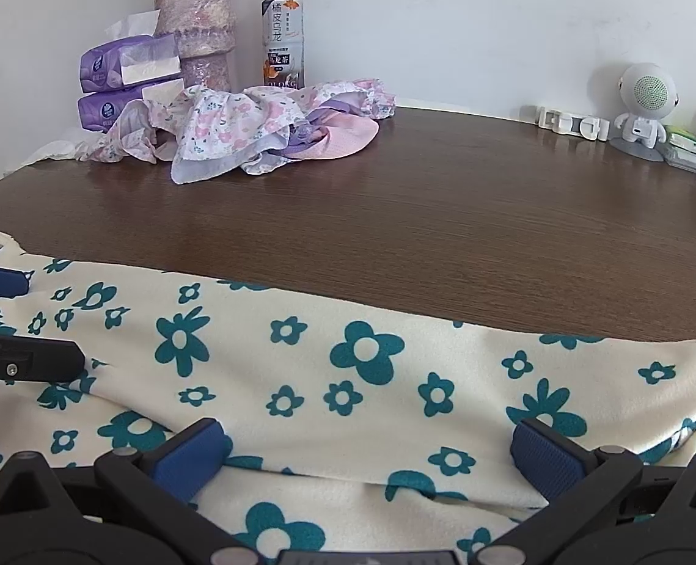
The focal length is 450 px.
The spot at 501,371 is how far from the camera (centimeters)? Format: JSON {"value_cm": 17.1}
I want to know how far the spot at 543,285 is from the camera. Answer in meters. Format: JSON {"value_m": 0.247}
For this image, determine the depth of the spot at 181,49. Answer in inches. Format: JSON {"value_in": 23.6}
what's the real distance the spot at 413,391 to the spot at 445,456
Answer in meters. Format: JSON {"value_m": 0.033}
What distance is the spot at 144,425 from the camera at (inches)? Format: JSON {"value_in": 6.1}
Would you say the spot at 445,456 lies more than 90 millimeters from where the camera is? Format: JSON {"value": true}
